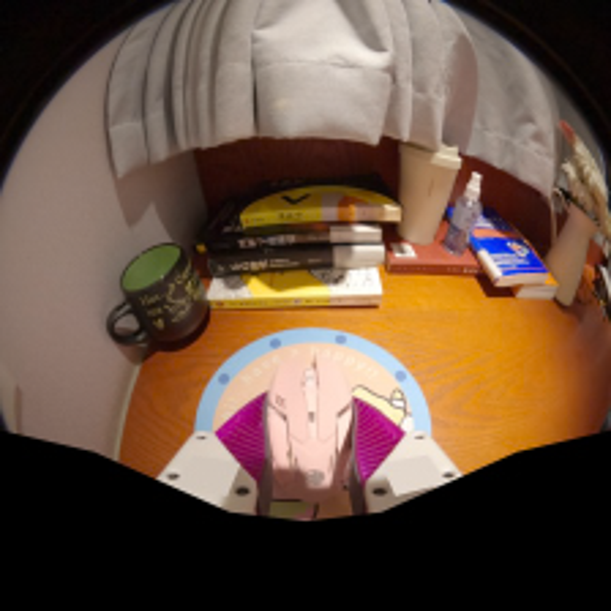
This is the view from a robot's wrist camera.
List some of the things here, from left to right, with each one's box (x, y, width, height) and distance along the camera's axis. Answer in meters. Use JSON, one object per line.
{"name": "black mug", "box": [106, 243, 104, 103], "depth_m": 0.195}
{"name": "book", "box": [196, 224, 186, 30], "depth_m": 0.280}
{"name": "round blue mouse pad", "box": [196, 327, 235, 107], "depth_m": 0.217}
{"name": "book", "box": [207, 267, 175, 41], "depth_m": 0.276}
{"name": "book", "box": [207, 243, 178, 35], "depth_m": 0.278}
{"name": "book", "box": [240, 185, 161, 41], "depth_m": 0.279}
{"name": "book", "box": [385, 221, 98, 54], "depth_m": 0.312}
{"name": "beige paper cup", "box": [398, 142, 63, 103], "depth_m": 0.245}
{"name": "clear spray bottle", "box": [445, 172, 38, 84], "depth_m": 0.251}

